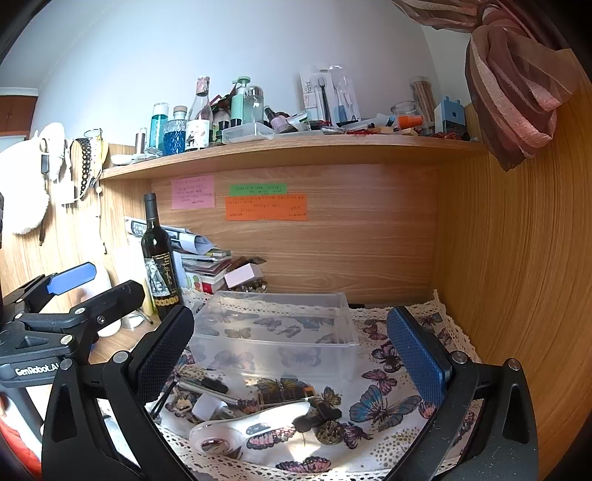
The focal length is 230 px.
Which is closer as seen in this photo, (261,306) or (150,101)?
(261,306)

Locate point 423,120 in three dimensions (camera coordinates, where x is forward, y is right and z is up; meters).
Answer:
(0.274, 0.209, 0.196)

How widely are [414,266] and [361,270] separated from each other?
5.33 inches

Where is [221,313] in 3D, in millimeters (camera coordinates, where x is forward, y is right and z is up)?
(479, -154, -153)

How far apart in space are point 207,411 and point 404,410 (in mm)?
240

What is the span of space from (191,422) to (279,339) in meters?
0.230

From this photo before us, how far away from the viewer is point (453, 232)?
1.220ft

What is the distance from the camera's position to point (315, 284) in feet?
1.834

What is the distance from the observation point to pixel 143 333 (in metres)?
0.403

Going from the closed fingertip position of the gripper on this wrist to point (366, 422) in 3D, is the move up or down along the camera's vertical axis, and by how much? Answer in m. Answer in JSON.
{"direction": "down", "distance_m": 0.183}

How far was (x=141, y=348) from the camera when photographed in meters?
0.067

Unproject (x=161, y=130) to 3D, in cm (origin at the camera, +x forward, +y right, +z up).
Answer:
(44.1, -31.4, 28.1)

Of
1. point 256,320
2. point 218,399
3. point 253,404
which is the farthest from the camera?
point 256,320

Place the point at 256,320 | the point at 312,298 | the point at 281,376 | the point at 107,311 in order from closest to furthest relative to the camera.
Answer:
the point at 107,311 < the point at 281,376 < the point at 312,298 < the point at 256,320

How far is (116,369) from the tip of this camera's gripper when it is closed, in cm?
9.8

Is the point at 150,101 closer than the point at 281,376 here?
No

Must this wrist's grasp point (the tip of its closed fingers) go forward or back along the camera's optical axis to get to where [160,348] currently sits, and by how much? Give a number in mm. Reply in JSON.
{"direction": "back", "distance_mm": 57}

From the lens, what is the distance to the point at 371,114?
456 millimetres

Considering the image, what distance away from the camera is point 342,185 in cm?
49.3

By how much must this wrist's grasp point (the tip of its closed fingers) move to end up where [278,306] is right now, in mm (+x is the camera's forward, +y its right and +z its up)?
(313, -26, -84)

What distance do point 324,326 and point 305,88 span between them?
1.688 ft

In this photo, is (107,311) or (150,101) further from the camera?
(150,101)

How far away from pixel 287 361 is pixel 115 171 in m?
0.496

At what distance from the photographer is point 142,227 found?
18.41 inches

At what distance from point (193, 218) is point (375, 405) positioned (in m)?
0.592

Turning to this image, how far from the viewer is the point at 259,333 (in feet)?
1.387

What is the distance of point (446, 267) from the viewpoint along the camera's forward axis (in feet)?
1.319
